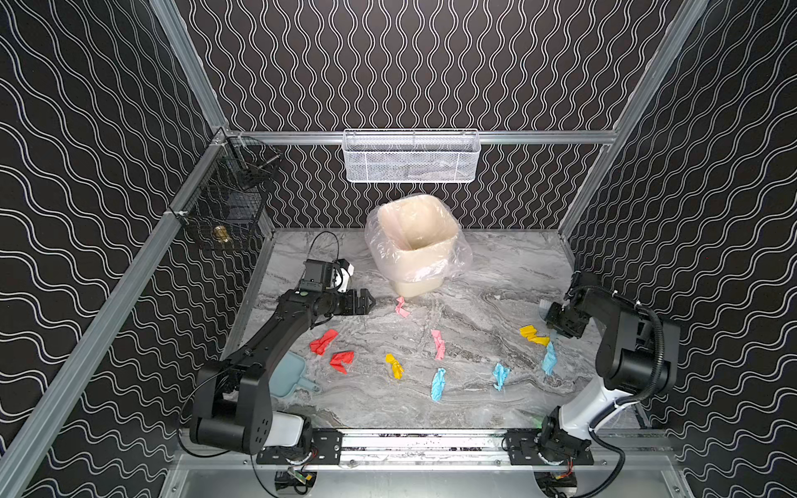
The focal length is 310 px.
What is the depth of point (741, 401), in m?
0.59
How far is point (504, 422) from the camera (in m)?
0.80
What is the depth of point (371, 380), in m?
0.87
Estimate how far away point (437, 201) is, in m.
0.95
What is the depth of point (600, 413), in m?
0.57
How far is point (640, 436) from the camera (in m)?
0.79
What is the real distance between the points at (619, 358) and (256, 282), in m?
1.07
